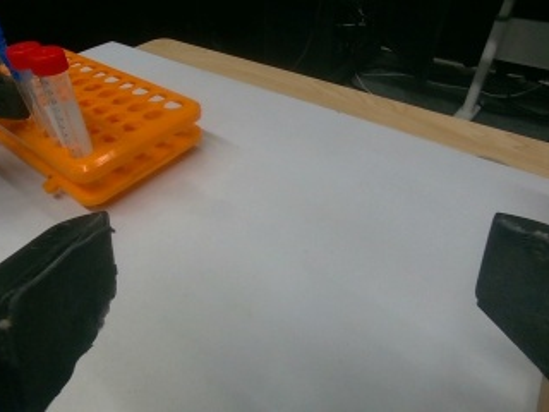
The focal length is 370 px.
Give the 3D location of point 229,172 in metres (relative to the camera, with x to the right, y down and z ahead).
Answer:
(-0.040, -0.029, 0.324)

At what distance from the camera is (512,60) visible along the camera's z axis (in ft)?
4.648

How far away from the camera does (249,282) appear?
240 mm

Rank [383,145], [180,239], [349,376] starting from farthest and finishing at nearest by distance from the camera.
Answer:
[383,145] → [180,239] → [349,376]

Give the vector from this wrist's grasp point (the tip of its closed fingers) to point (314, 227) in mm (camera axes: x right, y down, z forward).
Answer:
(26, 9, 163)

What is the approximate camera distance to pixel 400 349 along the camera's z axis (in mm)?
207

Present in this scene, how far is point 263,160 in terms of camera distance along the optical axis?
1.103ft

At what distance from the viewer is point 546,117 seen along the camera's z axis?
1.584 meters

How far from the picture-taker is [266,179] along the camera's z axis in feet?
1.036

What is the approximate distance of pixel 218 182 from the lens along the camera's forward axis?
31.3cm

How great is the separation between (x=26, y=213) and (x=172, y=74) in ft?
0.870

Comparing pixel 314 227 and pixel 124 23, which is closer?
pixel 314 227

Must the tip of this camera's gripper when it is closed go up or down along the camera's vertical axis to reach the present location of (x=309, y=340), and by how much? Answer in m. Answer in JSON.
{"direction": "down", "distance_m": 0.069}

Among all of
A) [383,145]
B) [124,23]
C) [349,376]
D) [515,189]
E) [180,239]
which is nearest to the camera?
[349,376]

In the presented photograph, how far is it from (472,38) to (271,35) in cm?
102.4

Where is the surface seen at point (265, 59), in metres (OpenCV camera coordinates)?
(-0.040, -0.611, 1.549)

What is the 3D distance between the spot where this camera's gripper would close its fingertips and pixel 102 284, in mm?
55

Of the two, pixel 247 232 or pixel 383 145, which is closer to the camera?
pixel 247 232

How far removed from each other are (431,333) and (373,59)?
6.564 feet

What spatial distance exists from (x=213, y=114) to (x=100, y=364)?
0.896 ft

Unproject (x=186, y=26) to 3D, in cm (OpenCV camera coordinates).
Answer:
(-36.7, -74.5, 152.3)

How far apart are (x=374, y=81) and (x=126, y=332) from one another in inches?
73.69

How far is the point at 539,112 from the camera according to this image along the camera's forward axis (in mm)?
1615

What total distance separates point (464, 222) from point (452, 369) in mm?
118

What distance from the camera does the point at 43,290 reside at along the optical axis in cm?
5.9

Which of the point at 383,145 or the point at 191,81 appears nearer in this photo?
the point at 383,145

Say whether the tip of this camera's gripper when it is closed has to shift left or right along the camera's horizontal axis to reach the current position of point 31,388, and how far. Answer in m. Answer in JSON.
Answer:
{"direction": "left", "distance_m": 0.042}
